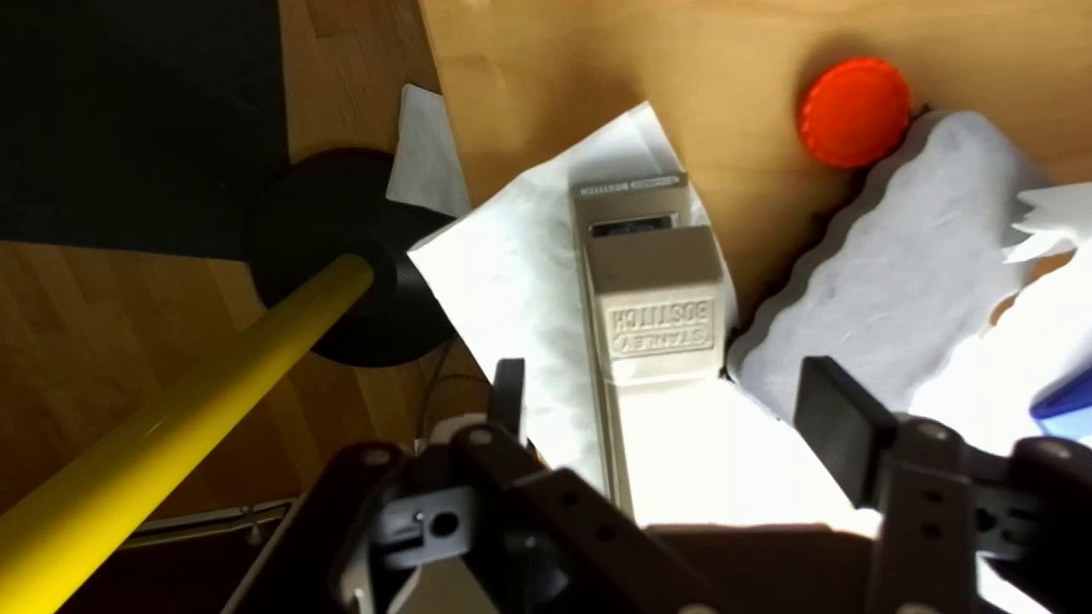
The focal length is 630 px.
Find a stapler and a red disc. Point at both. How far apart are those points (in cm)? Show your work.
Stapler: at (657, 316), depth ~ 15.4 cm
Red disc: at (856, 112), depth ~ 18.5 cm
Difference across the image ~ 8.8 cm
Depth difference = 18.5 - 15.4 = 3.1 cm
Straight-line distance = sqrt(difference across the image**2 + depth difference**2) = sqrt(8.8**2 + 3.1**2) = 9.3 cm
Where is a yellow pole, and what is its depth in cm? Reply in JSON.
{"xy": [188, 425], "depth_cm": 50.4}
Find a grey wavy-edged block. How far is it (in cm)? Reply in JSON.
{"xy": [888, 256], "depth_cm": 18.3}
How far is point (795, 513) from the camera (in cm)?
24.4
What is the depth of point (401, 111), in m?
0.896
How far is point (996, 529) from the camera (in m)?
0.115
